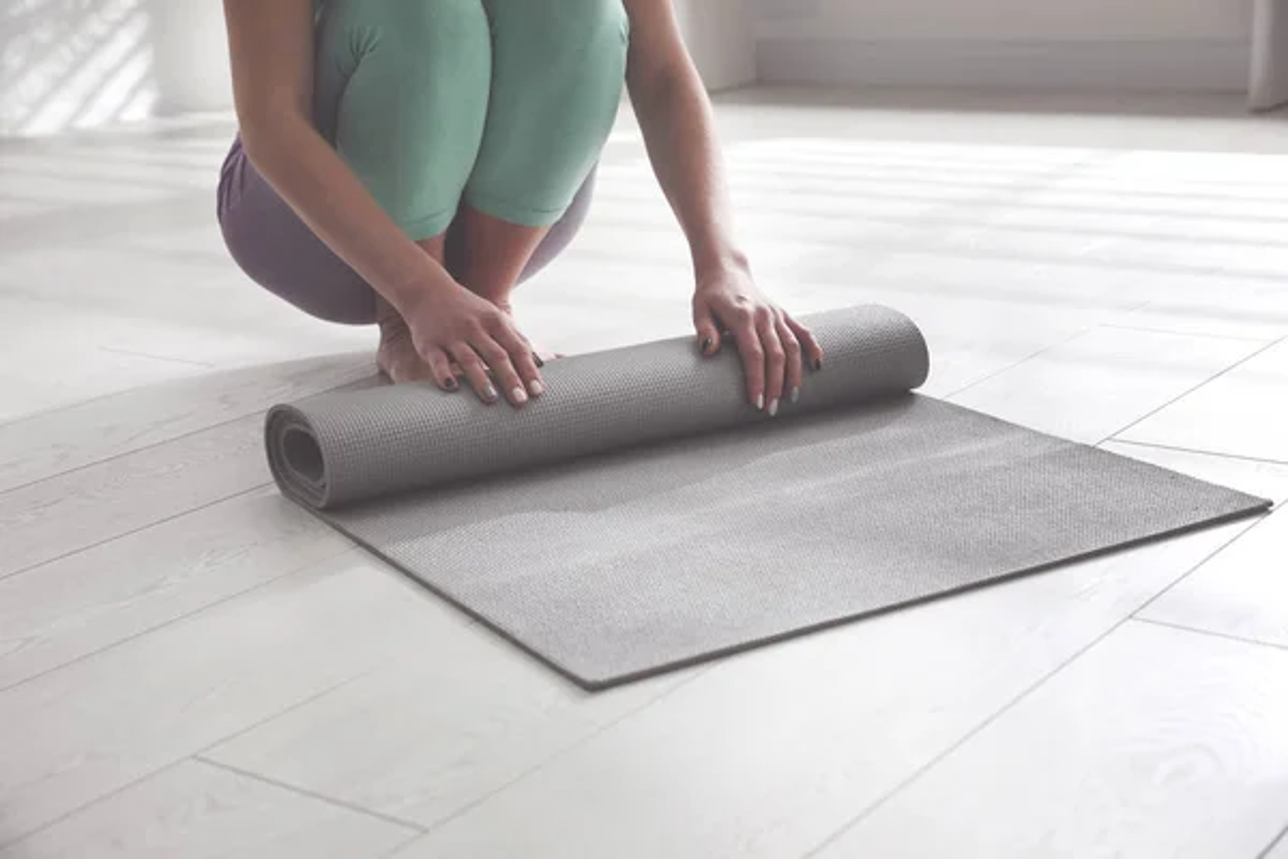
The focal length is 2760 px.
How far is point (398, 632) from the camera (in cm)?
204.8
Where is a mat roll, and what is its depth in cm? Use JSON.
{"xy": [713, 497], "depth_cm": 229.5}
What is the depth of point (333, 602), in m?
2.11
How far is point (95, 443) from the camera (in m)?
2.58
